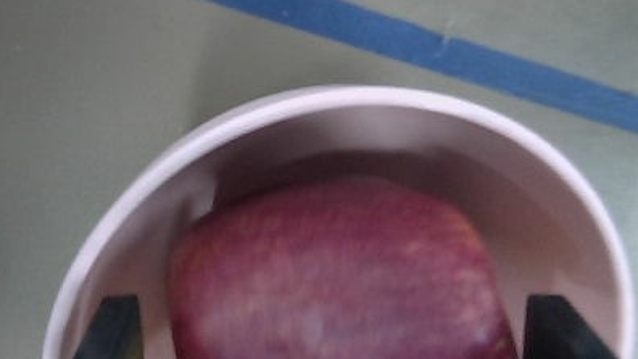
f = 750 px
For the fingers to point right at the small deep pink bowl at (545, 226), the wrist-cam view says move up.
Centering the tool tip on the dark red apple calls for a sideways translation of 2 millimetres right.
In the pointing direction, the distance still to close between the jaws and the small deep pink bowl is 39 millimetres.
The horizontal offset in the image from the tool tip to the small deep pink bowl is 57 millimetres right.
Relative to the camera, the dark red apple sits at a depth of 145 millimetres.
